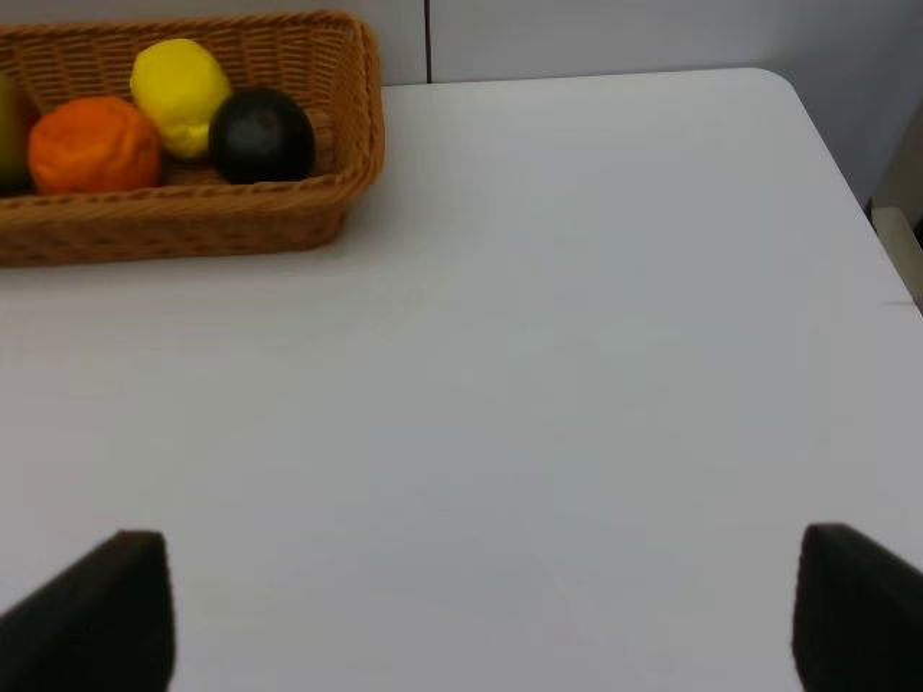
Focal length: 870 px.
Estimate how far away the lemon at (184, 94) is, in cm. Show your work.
Real size: about 6.5 cm
Opposite edges: (152, 46), (208, 130)
Size in pixels = sqrt((208 - 152)^2 + (130 - 46)^2) = 101 px
Depth = focal length * real size / size in pixels = 870 * 6.5 / 101 = 56.0 cm
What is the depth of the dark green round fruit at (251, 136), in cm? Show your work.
Real size: about 6.1 cm
Opposite edges: (209, 136), (313, 136)
Size in pixels = 313 - 209 = 104 px
Depth = focal length * real size / size in pixels = 870 * 6.1 / 104 = 51.0 cm
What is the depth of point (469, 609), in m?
0.378
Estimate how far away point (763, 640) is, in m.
0.369
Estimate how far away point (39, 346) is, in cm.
48.3
